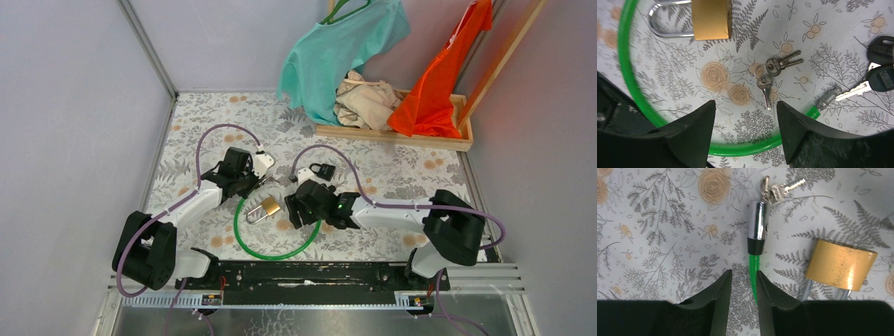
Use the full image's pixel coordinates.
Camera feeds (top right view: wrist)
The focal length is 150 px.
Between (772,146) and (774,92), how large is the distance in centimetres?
6.7

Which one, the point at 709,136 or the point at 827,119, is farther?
the point at 827,119

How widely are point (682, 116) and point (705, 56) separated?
3.79 inches

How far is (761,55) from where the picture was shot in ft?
0.607

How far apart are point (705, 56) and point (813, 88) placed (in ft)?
0.466

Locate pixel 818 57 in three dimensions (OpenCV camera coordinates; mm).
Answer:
(82, -32, 172)

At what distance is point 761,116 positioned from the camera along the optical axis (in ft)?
0.646

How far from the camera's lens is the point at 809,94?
0.591 feet

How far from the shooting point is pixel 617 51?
23.0 centimetres

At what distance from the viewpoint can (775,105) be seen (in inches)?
7.52

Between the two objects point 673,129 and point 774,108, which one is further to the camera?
point 774,108

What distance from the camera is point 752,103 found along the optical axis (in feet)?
0.646

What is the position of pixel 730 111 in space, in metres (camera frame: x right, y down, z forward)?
(-0.022, 0.035, 0.205)

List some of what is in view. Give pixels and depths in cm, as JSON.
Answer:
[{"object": "ringed keys", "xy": [771, 66], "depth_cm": 18.2}, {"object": "brass padlock", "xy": [711, 19], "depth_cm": 17.4}]

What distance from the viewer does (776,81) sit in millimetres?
186

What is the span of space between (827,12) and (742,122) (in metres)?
0.164

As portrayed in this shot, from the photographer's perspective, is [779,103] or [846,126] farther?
[846,126]

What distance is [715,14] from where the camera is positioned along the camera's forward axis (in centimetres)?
17.2
